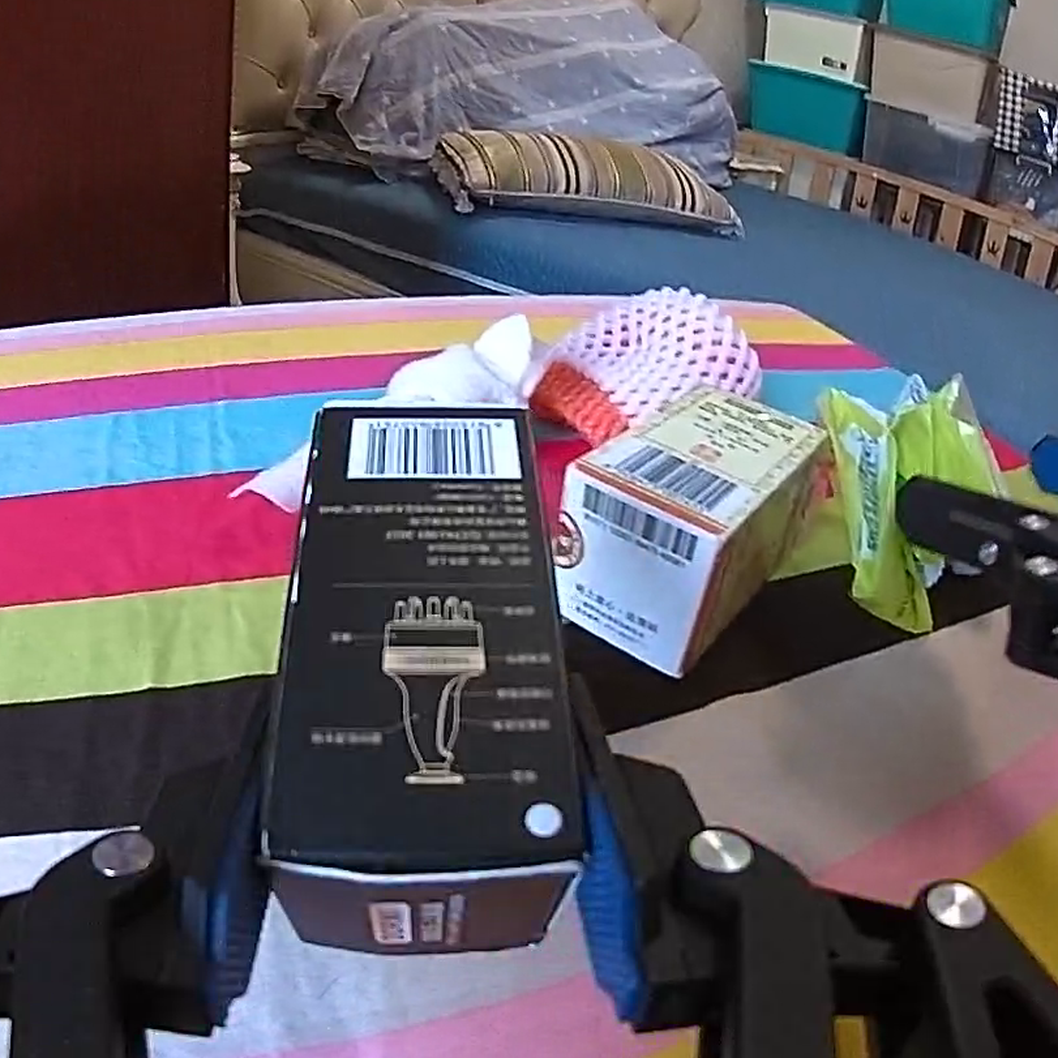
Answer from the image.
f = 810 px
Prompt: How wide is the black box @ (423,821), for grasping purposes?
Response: ~3.5 cm

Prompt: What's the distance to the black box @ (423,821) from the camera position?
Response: ~8.4 cm

